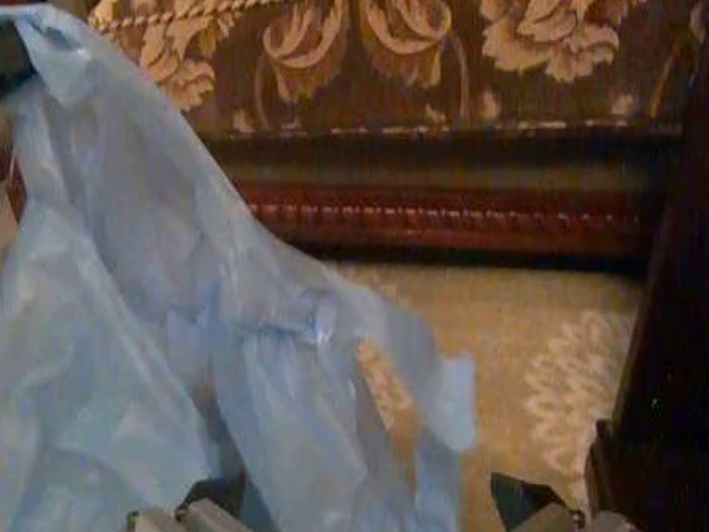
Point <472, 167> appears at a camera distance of 92.6 cm.
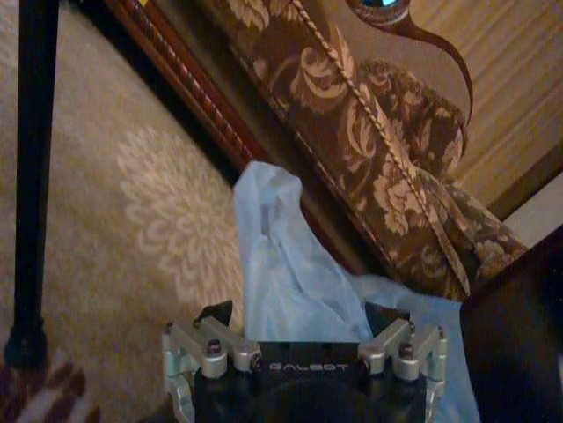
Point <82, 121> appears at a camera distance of 54.7 cm.
